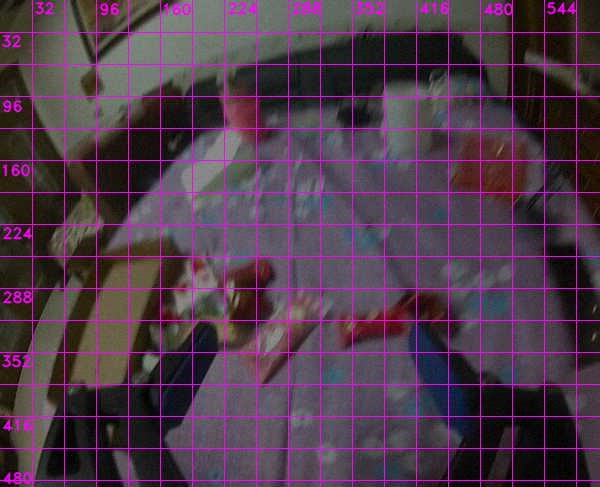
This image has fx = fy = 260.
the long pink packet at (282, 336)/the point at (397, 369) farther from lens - The long pink packet at (282, 336)
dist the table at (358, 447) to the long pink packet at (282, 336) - 13 centimetres
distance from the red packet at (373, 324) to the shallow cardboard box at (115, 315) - 37 centimetres
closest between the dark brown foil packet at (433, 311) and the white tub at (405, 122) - The dark brown foil packet
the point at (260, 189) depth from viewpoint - 43 centimetres
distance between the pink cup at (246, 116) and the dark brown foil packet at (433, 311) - 51 centimetres
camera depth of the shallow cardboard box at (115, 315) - 32 centimetres
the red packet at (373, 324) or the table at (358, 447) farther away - The red packet
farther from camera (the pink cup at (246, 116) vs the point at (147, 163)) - The point at (147, 163)
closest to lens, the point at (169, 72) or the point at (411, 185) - The point at (411, 185)
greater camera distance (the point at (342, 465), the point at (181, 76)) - The point at (181, 76)
